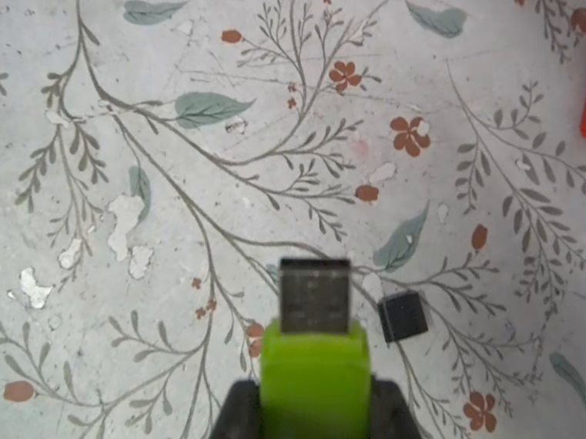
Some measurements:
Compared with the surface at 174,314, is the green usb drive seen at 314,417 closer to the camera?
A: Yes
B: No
A: Yes
